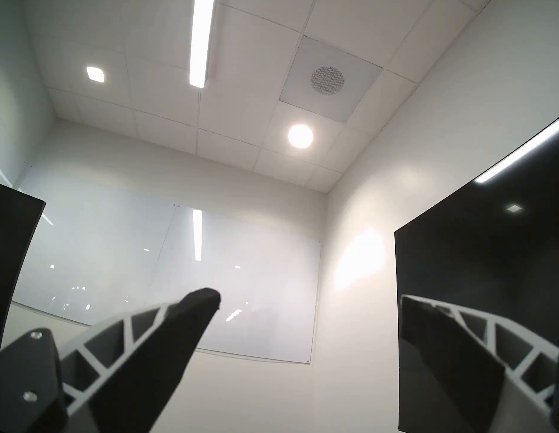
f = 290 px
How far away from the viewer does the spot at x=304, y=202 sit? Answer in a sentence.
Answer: The distance from the camera to the spot at x=304, y=202 is 11 ft.
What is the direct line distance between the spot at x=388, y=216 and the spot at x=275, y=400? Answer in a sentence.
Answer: A straight line from the spot at x=388, y=216 to the spot at x=275, y=400 would be 6 ft long.
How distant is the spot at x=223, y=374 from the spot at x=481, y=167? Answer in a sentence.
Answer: A string stretched from the spot at x=481, y=167 to the spot at x=223, y=374 would measure 8 ft.
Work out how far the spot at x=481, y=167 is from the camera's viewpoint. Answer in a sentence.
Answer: Seen from the camera, the spot at x=481, y=167 lies at a depth of 4 ft.
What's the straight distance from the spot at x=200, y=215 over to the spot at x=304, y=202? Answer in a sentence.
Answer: Measured point to point, the spot at x=200, y=215 and the spot at x=304, y=202 are 4 ft apart.
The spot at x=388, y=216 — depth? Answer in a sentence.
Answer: The estimated depth of the spot at x=388, y=216 from the camera is 6 ft.
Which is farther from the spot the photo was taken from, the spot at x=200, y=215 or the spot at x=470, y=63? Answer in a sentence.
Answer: In this photo, of the spot at x=200, y=215 and the spot at x=470, y=63, the more distant one is the spot at x=200, y=215.
